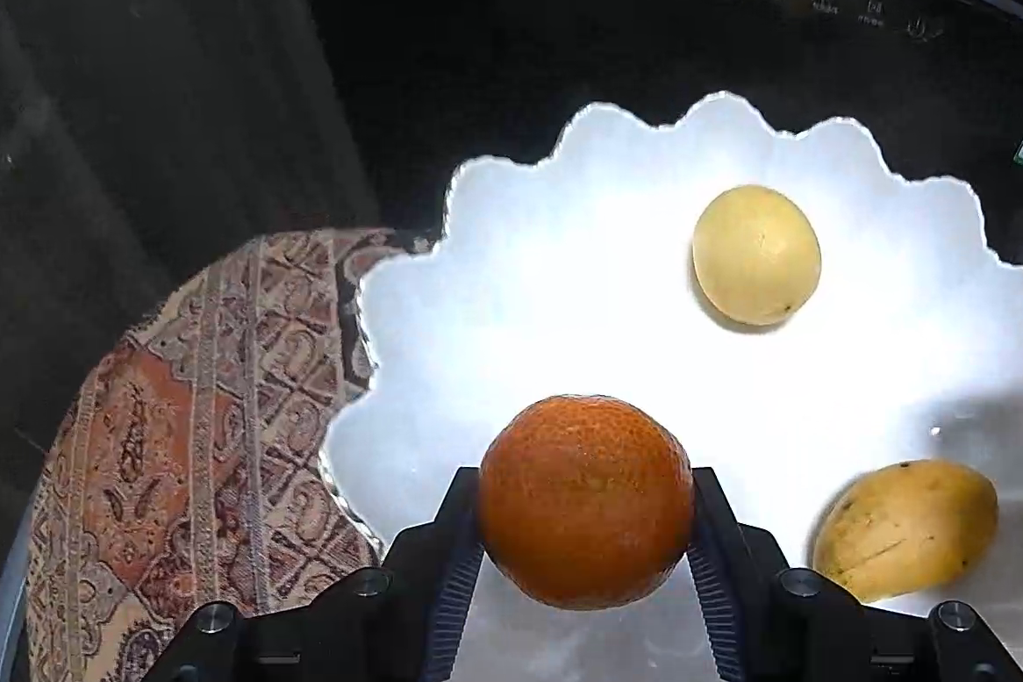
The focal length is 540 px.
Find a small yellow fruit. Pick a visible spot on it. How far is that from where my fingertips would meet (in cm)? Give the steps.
Where the fingertips would meet: at (582, 484), depth ≈ 13.1 cm
Small yellow fruit: at (754, 244), depth ≈ 20.1 cm
Ahead = object depth - fingertip depth = 20.1 - 13.1 = 7.0 cm
Right of the fingertips ≈ 6.7 cm
Down from the fingertips ≈ -7.4 cm
Straight-line distance = sqrt(ahead^2 + right^2 + down^2) = sqrt(7.0^2 + 6.7^2 + (-7.4)^2) = 12.2 cm
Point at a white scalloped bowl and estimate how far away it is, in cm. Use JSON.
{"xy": [558, 276], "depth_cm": 22.5}
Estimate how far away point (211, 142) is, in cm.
35.2
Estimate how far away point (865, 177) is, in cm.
22.2
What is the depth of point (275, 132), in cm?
42.4
